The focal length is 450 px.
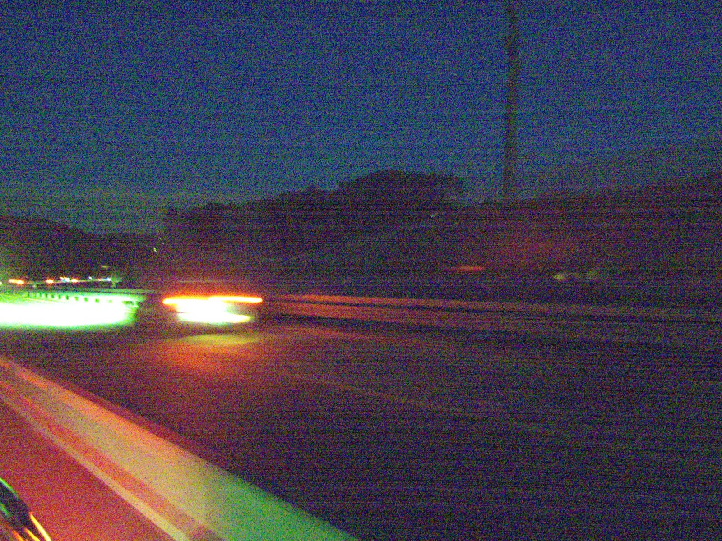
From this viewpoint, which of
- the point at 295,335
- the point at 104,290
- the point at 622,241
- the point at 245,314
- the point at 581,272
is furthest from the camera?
the point at 622,241

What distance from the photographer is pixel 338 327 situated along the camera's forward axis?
11776 mm

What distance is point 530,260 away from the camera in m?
72.9

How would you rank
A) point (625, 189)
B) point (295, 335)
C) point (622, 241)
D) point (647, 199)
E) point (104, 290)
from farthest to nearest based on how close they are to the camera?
point (625, 189), point (647, 199), point (622, 241), point (104, 290), point (295, 335)

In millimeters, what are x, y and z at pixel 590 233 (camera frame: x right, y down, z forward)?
(36588, -5777, 71884)

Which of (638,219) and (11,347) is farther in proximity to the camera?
(638,219)

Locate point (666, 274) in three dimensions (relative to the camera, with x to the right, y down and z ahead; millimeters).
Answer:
(37668, 444, 55669)

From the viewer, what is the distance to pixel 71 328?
1319 centimetres

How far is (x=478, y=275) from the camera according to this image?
73.4m

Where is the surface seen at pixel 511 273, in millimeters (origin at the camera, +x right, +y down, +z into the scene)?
(23246, 529, 69688)

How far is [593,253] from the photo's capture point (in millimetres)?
67325

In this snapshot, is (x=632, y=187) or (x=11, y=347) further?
(x=632, y=187)

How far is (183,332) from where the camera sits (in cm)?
1047

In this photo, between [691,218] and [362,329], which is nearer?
[362,329]

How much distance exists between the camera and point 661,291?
175 feet

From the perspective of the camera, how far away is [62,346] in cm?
965

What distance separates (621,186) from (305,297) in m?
83.7

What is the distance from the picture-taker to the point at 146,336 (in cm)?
1147

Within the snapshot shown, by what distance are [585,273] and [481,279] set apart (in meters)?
15.2

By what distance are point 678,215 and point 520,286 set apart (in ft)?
83.5

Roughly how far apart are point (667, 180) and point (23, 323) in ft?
290

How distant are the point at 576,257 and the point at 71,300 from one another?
2562 inches

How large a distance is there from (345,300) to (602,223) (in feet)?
240
